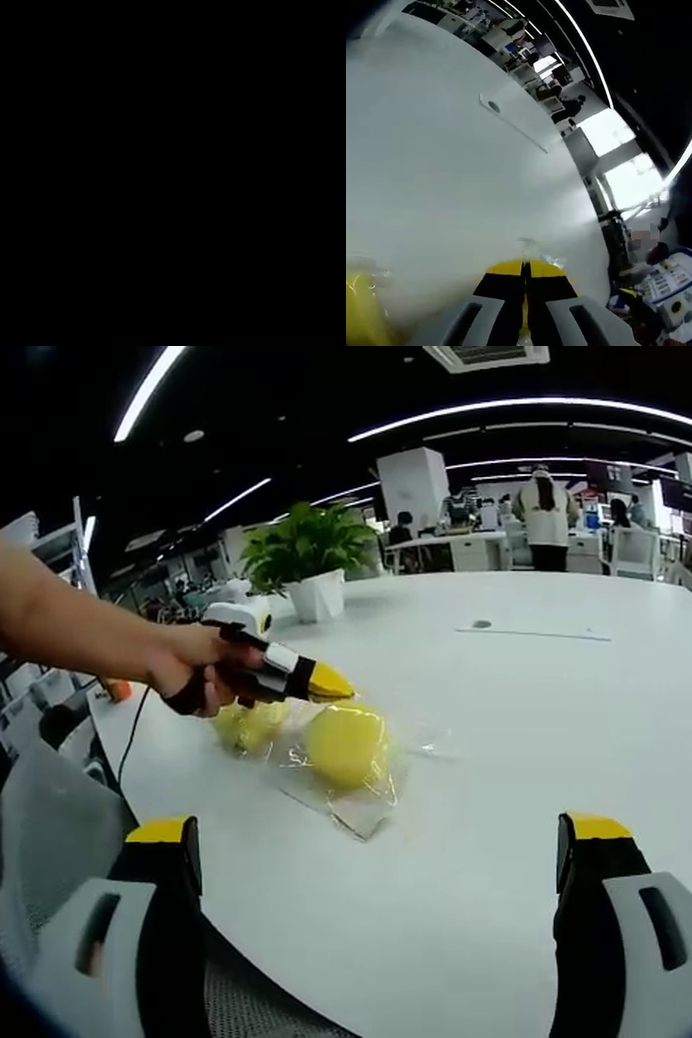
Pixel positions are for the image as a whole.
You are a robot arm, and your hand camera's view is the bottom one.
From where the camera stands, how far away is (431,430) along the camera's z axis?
3521 millimetres

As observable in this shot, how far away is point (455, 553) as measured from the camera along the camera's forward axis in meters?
2.81

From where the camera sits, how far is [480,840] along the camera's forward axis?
187mm

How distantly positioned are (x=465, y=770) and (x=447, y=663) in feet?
0.71

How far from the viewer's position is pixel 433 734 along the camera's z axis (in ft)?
1.01

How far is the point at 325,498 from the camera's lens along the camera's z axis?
212.58 inches

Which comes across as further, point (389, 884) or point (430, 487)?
point (430, 487)

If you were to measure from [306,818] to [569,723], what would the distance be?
11.03 inches

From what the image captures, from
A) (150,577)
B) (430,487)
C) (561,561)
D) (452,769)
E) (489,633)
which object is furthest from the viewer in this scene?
(150,577)

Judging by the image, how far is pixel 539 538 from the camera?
1882 mm

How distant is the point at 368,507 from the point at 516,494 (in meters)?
4.34

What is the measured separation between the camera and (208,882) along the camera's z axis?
20.8cm

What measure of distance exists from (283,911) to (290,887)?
22 mm

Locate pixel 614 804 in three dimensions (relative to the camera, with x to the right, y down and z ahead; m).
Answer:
(0.211, 0.093, 0.158)

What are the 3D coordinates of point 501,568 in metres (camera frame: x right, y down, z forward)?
(1.676, -1.367, 2.827)

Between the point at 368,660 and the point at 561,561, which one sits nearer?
the point at 368,660

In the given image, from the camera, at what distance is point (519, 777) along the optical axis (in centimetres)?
22.3
